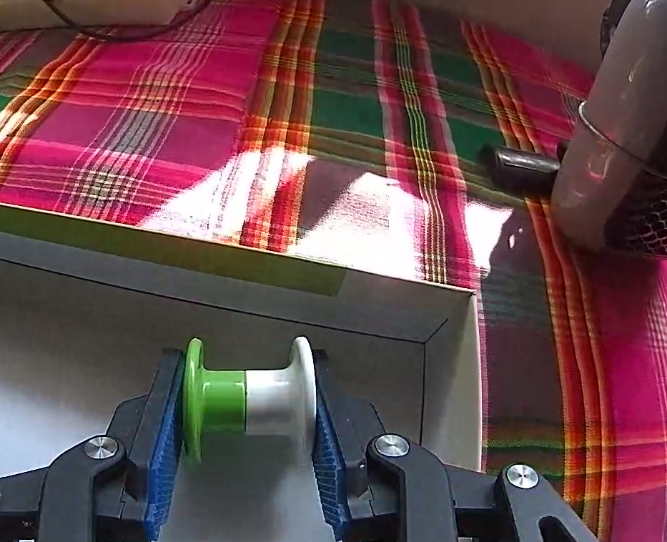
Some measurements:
From the camera, how far is the point at (419,176)?
~7.7 inches.
Looking at this photo, is the point at (497,55) or the point at (496,266) farther from where the picture was taken?
The point at (497,55).
Can you measure the point at (496,266) to the point at (312,528)?
~4.8 inches.
What's the distance from my viewpoint to the point at (312,528)?
~4.3 inches.
In terms of distance from the camera, does the point at (383,120) exceed the point at (432,465)?
Yes.
